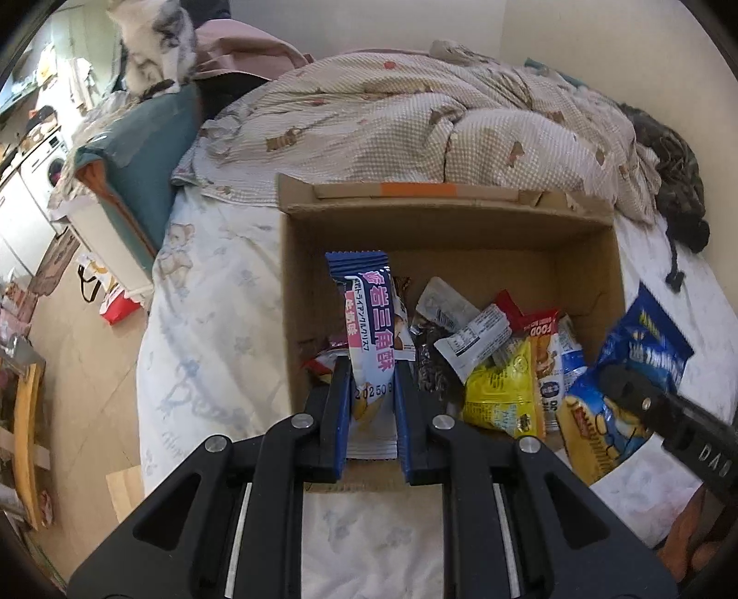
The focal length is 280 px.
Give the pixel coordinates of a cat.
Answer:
[152,41]

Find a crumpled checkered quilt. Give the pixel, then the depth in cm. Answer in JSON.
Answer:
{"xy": [415, 115], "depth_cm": 40.5}

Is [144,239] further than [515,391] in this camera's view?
Yes

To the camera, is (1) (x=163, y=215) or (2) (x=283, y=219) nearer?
(2) (x=283, y=219)

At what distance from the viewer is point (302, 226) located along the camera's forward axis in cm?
19.1

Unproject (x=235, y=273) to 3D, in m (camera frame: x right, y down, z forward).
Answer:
(-0.180, -0.029, 0.349)

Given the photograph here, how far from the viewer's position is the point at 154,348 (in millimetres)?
284

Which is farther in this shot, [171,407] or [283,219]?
[171,407]

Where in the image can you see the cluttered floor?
(69, 322)

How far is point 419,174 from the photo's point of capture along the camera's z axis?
442 mm

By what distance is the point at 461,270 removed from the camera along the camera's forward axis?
0.890 feet

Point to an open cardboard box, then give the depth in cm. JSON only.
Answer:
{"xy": [442, 230], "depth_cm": 21.7}

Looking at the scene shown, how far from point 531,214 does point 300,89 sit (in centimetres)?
54.1

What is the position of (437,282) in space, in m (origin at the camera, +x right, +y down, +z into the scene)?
(0.062, -0.012, 0.260)

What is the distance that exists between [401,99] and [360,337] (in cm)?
50.8

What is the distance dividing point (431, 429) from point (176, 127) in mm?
674

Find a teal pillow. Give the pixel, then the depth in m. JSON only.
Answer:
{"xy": [147, 152], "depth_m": 0.321}

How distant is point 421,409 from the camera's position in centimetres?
8.4

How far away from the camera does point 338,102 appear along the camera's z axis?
0.468 metres

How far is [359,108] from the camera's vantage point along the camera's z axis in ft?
1.494

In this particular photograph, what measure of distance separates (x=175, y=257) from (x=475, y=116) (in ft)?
1.756

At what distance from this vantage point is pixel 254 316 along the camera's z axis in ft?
1.025

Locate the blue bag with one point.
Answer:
(638, 364)
